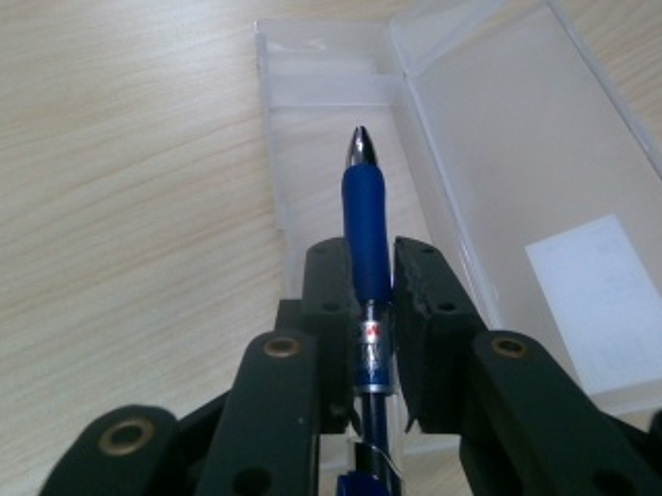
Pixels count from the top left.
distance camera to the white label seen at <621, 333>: 14.4 centimeters
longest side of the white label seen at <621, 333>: 5.4 centimeters
